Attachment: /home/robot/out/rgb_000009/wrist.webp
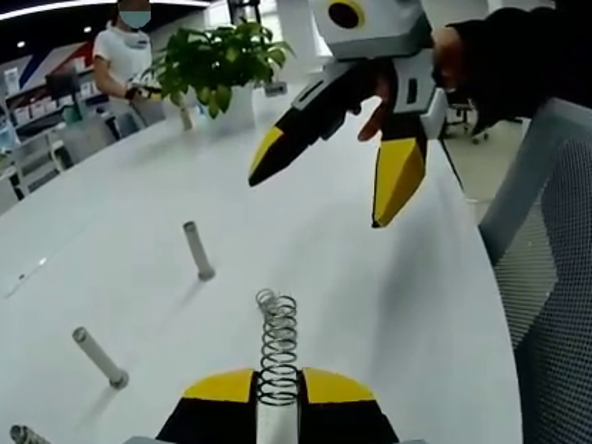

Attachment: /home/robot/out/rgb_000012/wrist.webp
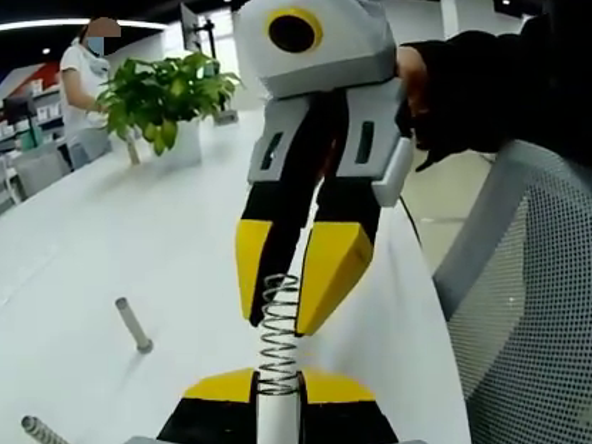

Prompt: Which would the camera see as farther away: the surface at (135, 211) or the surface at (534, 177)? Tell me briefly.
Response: I think the surface at (135, 211).

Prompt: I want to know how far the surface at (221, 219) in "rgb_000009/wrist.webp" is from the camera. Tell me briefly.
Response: 369 millimeters.

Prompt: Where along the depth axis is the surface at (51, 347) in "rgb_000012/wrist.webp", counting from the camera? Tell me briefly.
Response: The surface at (51, 347) in "rgb_000012/wrist.webp" sits about 221 millimeters away.

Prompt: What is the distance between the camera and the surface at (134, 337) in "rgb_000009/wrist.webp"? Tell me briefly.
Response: That's 213 millimeters.

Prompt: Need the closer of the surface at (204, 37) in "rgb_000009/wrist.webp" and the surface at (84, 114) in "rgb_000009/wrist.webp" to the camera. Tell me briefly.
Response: The surface at (204, 37) in "rgb_000009/wrist.webp" is closer.

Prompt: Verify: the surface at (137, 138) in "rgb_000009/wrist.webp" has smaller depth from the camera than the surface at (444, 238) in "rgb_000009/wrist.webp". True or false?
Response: false

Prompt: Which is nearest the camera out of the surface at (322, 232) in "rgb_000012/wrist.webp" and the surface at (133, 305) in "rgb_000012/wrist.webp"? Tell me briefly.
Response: It's the surface at (322, 232) in "rgb_000012/wrist.webp".

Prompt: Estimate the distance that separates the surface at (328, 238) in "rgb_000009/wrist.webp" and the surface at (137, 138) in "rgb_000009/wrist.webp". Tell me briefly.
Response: Straight line: 1081 millimeters.

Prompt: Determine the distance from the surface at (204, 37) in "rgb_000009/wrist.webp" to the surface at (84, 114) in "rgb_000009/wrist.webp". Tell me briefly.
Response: The distance is about 3770 millimeters.

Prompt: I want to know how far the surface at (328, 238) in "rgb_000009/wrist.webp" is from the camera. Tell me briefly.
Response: Close to 305 millimeters.

